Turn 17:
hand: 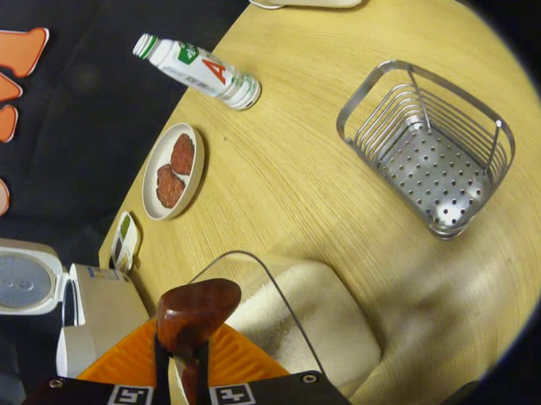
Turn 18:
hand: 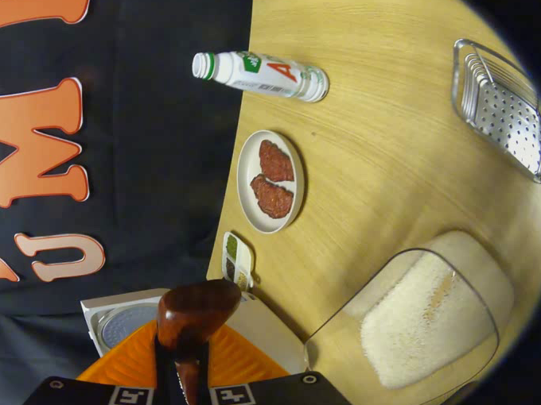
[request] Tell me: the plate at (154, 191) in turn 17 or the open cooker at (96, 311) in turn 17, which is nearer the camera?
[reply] open cooker
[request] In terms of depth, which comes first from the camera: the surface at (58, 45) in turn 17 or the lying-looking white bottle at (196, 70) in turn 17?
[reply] lying-looking white bottle at (196, 70) in turn 17
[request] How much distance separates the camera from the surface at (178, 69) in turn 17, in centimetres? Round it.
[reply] 26
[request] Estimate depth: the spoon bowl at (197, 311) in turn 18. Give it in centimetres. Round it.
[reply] 8
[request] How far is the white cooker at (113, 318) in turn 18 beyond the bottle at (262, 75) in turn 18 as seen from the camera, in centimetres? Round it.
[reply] 11
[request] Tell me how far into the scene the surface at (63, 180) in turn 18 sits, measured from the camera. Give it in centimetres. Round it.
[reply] 49
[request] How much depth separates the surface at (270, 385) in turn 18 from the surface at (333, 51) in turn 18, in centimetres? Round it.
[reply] 23
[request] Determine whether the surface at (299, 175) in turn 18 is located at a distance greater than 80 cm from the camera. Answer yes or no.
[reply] no
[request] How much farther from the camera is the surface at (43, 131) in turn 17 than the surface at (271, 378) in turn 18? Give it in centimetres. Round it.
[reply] 36
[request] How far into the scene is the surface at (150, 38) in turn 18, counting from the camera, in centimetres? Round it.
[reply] 41
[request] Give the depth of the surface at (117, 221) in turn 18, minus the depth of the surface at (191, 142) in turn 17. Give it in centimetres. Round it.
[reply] 22
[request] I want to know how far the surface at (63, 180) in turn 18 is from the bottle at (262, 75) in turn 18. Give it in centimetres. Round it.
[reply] 58
